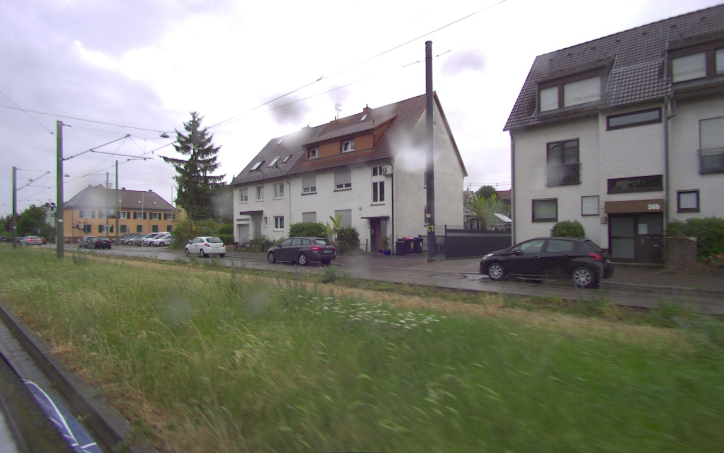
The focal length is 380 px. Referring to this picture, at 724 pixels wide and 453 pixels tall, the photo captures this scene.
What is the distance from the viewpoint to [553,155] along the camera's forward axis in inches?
750

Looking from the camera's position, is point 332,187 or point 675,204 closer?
point 675,204

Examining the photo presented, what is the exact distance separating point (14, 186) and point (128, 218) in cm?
5026

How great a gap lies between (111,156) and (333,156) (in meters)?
14.9

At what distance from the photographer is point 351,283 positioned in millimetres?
11098

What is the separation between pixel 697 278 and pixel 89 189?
93.0 m

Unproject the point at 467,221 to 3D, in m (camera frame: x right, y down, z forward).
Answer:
(9.91, -0.28, 33.46)

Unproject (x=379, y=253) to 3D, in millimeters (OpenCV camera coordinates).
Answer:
(1575, 1844, 25281)

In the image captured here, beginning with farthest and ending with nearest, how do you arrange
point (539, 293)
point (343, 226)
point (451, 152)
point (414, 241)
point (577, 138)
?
point (451, 152), point (343, 226), point (414, 241), point (577, 138), point (539, 293)

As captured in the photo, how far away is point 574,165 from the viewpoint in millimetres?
18148

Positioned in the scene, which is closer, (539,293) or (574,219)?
(539,293)

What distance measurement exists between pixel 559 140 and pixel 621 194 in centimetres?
384

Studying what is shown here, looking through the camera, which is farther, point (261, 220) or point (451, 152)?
point (261, 220)

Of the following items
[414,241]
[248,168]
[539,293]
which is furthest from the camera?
[248,168]

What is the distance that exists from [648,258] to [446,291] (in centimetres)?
1196

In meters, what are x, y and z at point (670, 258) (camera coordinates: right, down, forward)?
(12.30, 1.27, 14.75)

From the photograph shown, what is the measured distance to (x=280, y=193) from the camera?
34.1 meters

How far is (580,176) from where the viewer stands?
58.7 ft

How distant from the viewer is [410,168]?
26.5 m

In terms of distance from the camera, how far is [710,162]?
15.1m

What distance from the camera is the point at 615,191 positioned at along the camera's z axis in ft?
54.6

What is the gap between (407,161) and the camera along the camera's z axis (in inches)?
1036

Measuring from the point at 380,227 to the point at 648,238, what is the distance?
14908 mm
